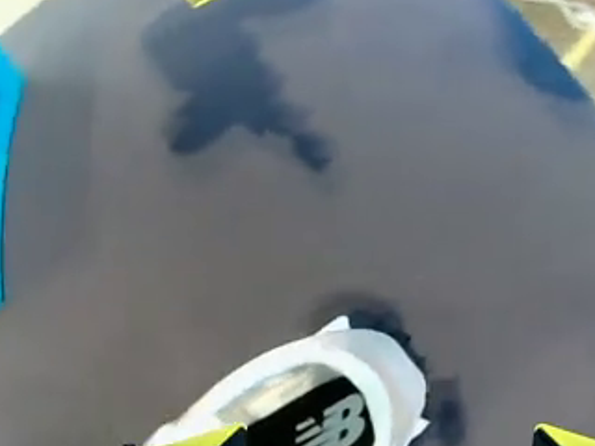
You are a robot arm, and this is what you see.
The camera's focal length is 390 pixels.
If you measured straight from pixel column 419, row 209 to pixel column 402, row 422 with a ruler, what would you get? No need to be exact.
18 centimetres
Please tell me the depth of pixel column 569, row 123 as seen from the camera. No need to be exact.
30 centimetres
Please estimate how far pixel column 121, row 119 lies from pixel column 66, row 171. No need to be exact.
8 centimetres
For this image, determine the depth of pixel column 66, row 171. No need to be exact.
37 centimetres
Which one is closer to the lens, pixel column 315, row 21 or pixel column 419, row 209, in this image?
pixel column 419, row 209
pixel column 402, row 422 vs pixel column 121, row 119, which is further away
pixel column 121, row 119
